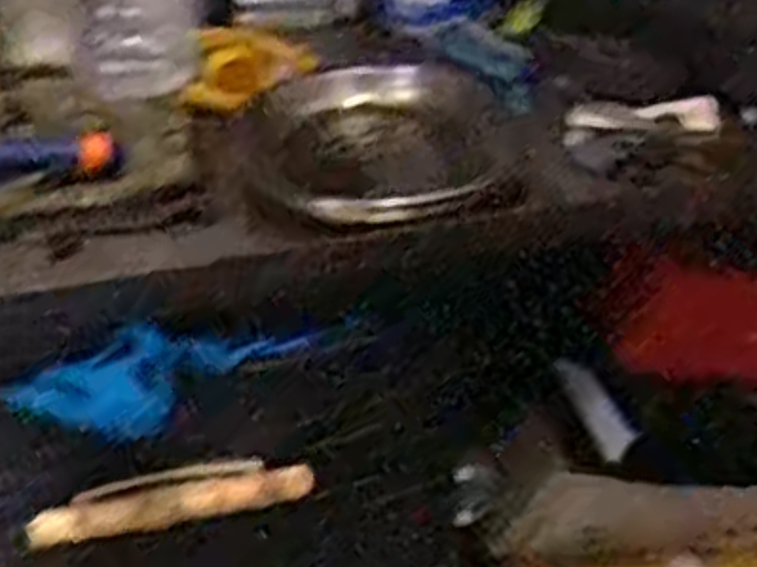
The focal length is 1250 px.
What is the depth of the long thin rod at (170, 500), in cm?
62.8
